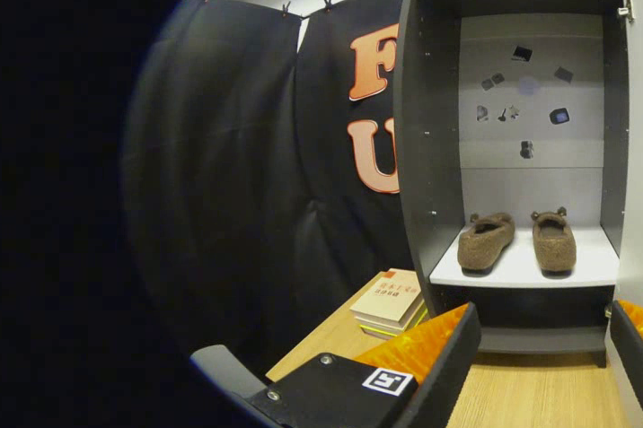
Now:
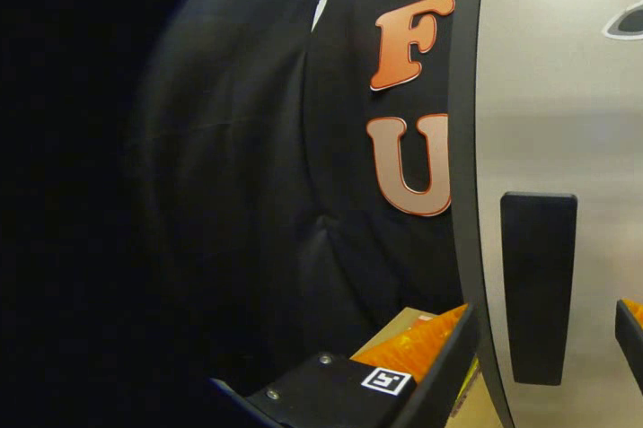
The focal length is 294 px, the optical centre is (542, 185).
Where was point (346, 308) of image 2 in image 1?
[332, 283]
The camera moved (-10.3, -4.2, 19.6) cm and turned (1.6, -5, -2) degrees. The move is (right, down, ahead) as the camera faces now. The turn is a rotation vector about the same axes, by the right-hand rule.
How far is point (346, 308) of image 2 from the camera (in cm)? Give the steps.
Same point in image 1: (332, 283)
Lens distortion: too large to triangulate
Depth ~ 80.4 cm
